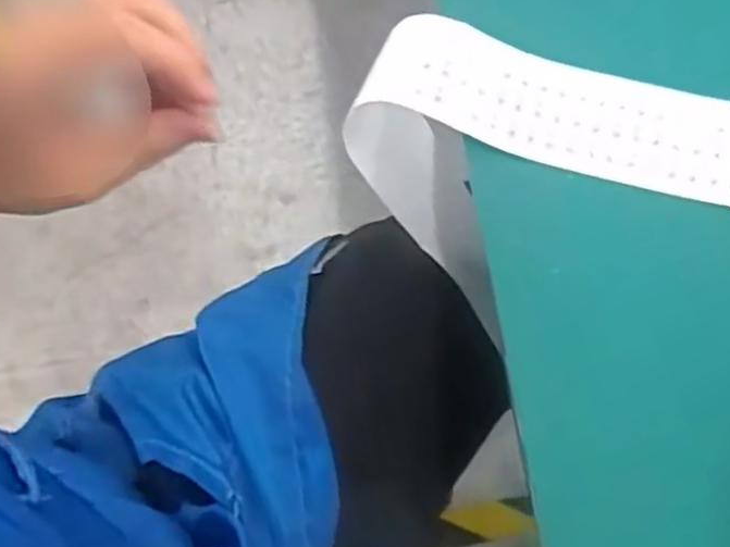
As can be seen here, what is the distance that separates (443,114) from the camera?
0.431 meters

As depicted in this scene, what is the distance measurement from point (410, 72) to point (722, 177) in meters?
0.176

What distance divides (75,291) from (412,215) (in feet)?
2.725

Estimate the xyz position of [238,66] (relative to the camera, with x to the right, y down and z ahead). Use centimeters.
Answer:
(-20.4, -34.2, 138.8)

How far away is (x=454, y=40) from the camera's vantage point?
1.452 feet

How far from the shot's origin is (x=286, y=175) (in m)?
1.308

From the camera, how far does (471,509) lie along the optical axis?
1.081 m

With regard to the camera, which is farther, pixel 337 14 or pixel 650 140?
pixel 337 14

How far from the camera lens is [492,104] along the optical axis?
440 mm

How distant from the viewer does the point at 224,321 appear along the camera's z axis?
0.554 metres

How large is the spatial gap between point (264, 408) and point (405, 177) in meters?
0.160

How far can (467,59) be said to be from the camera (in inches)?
17.40

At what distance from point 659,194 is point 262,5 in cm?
113.0

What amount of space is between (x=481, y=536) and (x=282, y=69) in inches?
31.08

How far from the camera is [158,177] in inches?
51.69

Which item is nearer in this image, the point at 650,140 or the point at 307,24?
the point at 650,140

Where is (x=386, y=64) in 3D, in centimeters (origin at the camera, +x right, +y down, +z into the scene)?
(1.2, -11.1, 43.7)

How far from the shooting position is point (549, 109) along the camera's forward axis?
44.8cm

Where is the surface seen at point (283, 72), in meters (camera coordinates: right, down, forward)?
(-0.131, -0.331, 1.371)

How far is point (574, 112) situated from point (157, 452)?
286 millimetres

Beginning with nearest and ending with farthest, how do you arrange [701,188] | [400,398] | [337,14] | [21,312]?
[701,188], [400,398], [21,312], [337,14]

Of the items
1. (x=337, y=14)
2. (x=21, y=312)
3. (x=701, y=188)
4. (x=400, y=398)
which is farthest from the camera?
(x=337, y=14)

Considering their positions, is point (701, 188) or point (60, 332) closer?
point (701, 188)
